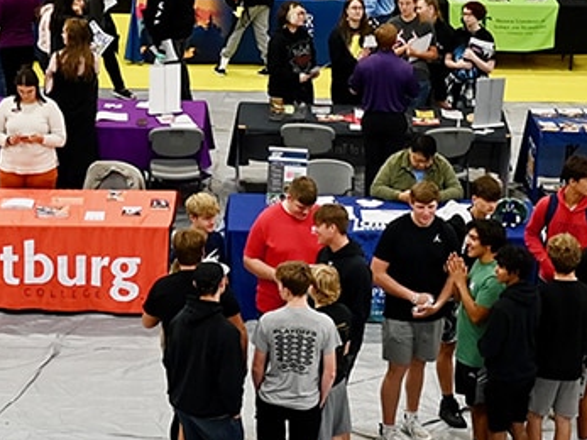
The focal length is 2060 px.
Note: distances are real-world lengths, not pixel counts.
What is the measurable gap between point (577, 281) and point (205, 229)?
174 centimetres

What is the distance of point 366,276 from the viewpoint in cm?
950

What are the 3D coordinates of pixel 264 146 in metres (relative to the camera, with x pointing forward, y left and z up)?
(13.88, 0.19, 0.50)

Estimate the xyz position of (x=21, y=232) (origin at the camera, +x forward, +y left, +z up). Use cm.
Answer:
(1165, 153, -7)

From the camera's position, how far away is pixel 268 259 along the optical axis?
387 inches

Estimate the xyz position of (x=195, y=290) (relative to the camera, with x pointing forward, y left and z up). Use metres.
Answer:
(8.41, 0.40, -0.29)

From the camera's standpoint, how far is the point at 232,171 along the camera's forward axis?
14.6 meters

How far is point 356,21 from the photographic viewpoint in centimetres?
1431

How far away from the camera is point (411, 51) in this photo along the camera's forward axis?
551 inches

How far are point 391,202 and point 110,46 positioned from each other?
4.71 metres

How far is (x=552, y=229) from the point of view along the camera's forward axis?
10.3 metres

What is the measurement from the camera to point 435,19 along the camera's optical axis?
47.5ft

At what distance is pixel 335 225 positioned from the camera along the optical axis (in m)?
9.29

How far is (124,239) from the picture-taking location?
11.7m
